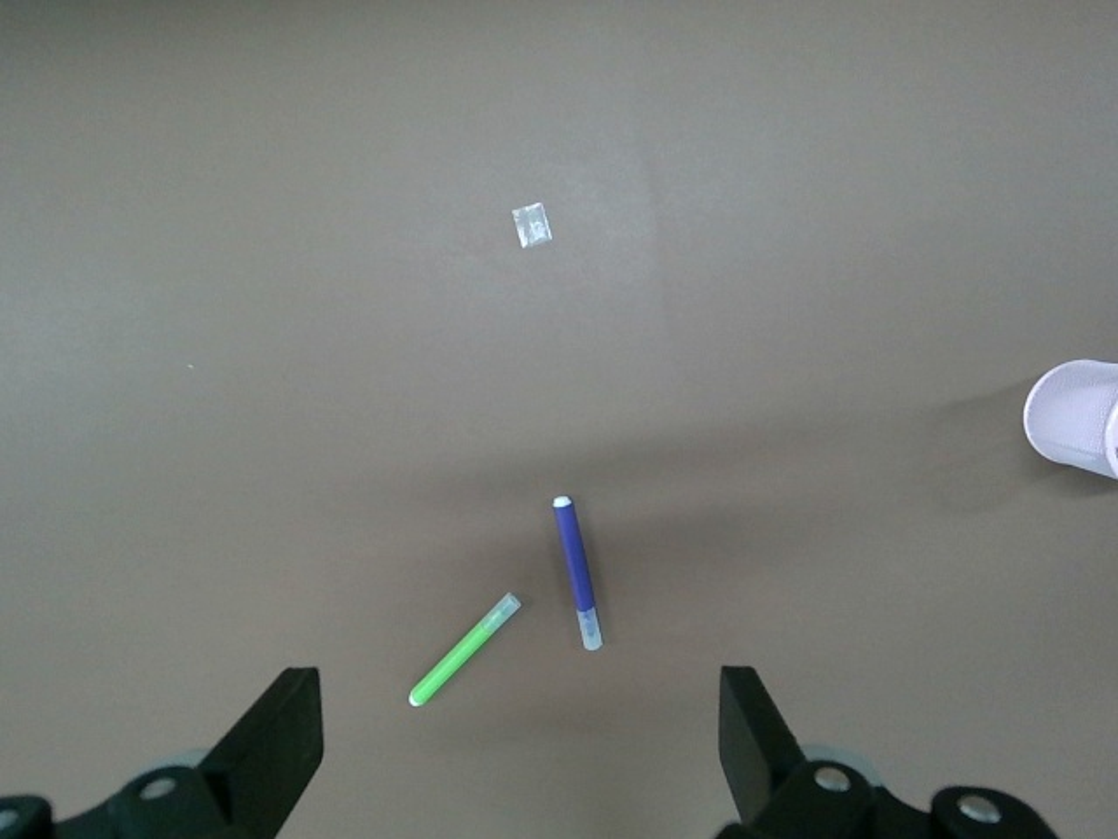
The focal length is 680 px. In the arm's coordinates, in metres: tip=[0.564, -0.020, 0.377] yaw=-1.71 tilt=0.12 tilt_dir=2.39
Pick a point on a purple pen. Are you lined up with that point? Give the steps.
Purple pen: pixel (575, 570)
Where the gripper would land: (585, 414)
Error right in the image ~ -0.009 m
Error up in the image ~ -0.128 m
Image right, in the arm's axes = (cos(yaw), sin(yaw)) = (cos(-1.71), sin(-1.71)) = (-0.139, -0.990)
Image up, in the arm's axes = (-sin(yaw), cos(yaw)) = (0.990, -0.139)
Move = error right * image right + error up * image up = -0.009 * (-0.139, -0.990) + (-0.128) * (0.990, -0.139) = (-0.125, 0.027) m
Target = tip + move = (0.564, -0.020) + (-0.125, 0.027) = (0.439, 0.007) m
Distance to move = sqrt((-0.125)**2 + 0.027**2) = 0.128 m
Lined up (within 0.02 m)? 0.128 >= 0.02, so no
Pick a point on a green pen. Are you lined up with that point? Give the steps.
Green pen: pixel (465, 649)
Where the gripper would land: (585, 414)
Error right in the image ~ -0.103 m
Error up in the image ~ -0.198 m
Image right, in the arm's axes = (cos(yaw), sin(yaw)) = (cos(-1.71), sin(-1.71)) = (-0.139, -0.990)
Image up, in the arm's axes = (-sin(yaw), cos(yaw)) = (0.990, -0.139)
Move = error right * image right + error up * image up = -0.103 * (-0.139, -0.990) + (-0.198) * (0.990, -0.139) = (-0.182, 0.129) m
Target = tip + move = (0.564, -0.020) + (-0.182, 0.129) = (0.382, 0.109) m
Distance to move = sqrt((-0.182)**2 + 0.129**2) = 0.223 m
Lined up (within 0.02 m)? 0.223 >= 0.02, so no
